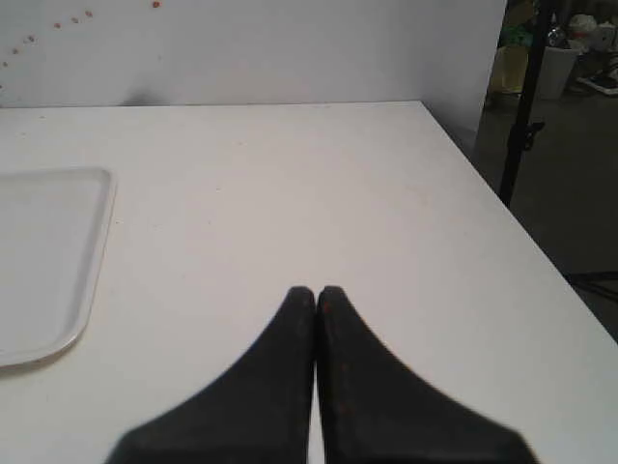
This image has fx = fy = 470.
Comparing how far point (x=434, y=116) and point (x=601, y=307) are from the camera, the nearer is point (x=434, y=116).
The dark stand at (x=526, y=107) sits 77.0 centimetres from the camera.
From the viewpoint of this photo, point (x=500, y=131) is 241.7 centimetres away.
In the comparison between point (x=293, y=320) and point (x=398, y=46), the closer to the camera is point (x=293, y=320).
Point (x=407, y=78) sits 69.8 centimetres from the camera.
From where the picture was taken, point (x=327, y=94) is about 70.4 centimetres away.
